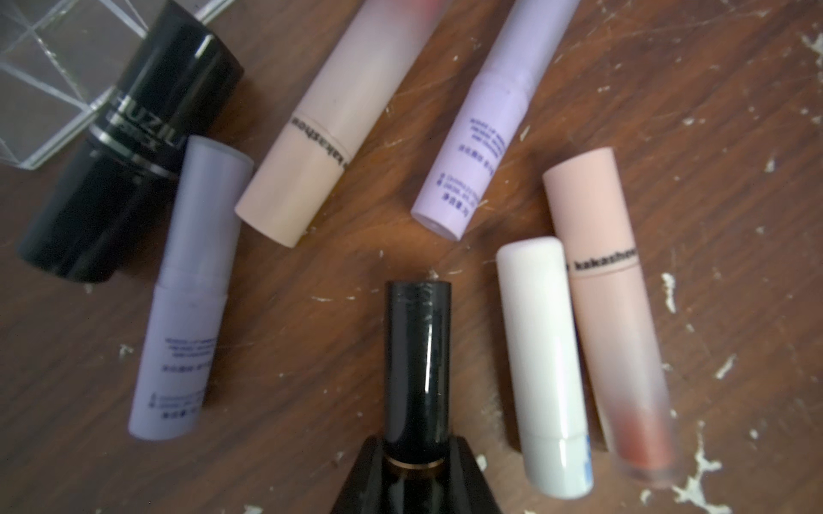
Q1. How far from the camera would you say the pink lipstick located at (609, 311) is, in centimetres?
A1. ~8.3 centimetres

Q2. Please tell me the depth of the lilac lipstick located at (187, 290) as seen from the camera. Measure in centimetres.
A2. ~8.2 centimetres

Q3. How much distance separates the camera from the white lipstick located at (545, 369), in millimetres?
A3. ~81 millimetres

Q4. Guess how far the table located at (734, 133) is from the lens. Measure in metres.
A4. ~0.096 metres

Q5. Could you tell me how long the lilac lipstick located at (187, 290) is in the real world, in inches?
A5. ~3.3 inches

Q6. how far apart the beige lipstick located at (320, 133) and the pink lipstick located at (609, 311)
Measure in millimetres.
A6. ~94 millimetres

